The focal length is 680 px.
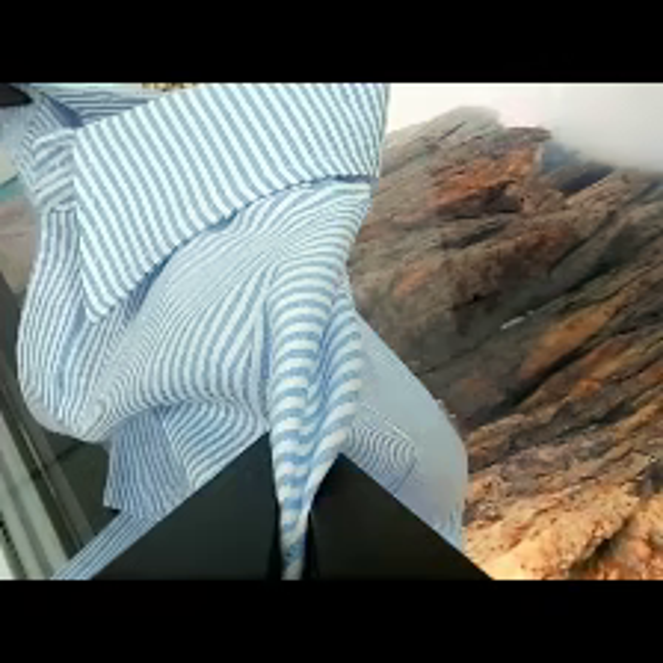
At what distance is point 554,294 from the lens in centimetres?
59.0

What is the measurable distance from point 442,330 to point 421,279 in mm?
69

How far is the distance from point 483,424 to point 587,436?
74 mm

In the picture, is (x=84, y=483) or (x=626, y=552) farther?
(x=84, y=483)

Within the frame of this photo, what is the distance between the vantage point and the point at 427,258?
2.176 feet

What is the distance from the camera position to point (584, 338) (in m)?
0.552

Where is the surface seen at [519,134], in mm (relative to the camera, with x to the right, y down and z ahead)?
(255, -257, 748)

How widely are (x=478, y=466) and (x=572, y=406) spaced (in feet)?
0.286

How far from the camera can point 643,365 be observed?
20.54 inches

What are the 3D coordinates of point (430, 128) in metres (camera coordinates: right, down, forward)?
(0.170, -0.283, 0.803)

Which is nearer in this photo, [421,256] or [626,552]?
[626,552]

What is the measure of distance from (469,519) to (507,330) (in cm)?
18.2

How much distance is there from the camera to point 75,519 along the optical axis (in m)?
0.588

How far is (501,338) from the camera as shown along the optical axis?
575 mm

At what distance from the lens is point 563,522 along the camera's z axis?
0.460 m

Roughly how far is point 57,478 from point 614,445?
1.534ft

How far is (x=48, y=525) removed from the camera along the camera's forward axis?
594 millimetres

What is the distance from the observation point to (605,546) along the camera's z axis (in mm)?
442

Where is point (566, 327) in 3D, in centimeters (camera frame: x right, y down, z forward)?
(23.2, -3.4, 56.4)

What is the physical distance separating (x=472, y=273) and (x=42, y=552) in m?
0.456
